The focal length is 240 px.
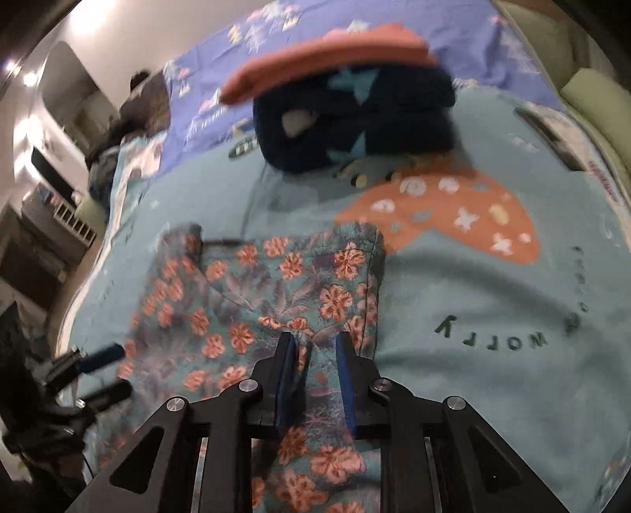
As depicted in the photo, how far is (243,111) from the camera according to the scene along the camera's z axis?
0.574m

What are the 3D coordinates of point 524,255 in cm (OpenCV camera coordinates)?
(13.1, -1.4, 11.1)

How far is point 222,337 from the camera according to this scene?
135mm

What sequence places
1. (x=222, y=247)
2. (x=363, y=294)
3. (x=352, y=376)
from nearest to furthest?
1. (x=352, y=376)
2. (x=363, y=294)
3. (x=222, y=247)

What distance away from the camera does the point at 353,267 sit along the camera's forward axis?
13.0 cm

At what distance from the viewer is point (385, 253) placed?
0.470 ft

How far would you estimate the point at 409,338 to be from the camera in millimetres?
114

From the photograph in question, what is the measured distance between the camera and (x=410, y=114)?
169mm

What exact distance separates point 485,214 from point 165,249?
258 millimetres

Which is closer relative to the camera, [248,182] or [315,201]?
[315,201]

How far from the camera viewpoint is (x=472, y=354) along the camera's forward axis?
9.8 centimetres

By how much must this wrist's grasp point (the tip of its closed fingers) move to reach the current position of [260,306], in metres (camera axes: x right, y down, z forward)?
(-0.034, -0.020, 0.008)

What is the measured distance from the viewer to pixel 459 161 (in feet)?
0.558

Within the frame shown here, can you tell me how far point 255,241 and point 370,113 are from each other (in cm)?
15.0

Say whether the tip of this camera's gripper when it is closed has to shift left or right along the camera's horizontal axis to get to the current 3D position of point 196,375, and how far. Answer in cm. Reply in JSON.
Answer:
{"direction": "left", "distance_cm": 7.4}

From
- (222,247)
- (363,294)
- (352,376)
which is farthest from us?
(222,247)

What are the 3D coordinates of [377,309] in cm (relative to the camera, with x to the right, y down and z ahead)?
(3.1, 1.6, 12.1)

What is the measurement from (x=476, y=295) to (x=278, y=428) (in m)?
0.115

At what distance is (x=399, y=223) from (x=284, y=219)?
3.55 inches

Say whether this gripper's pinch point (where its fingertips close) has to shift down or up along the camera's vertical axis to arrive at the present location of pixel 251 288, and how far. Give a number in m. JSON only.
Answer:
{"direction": "up", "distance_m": 0.030}

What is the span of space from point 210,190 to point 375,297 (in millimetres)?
264

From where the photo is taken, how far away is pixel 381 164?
0.191 m

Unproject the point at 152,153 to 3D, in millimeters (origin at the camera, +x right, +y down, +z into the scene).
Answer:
(-778, -587, 843)

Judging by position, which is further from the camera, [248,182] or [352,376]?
[248,182]

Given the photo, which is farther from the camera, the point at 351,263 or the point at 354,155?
the point at 354,155

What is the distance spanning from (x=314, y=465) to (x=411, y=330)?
0.080 metres

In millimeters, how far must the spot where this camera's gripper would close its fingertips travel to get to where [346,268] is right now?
44
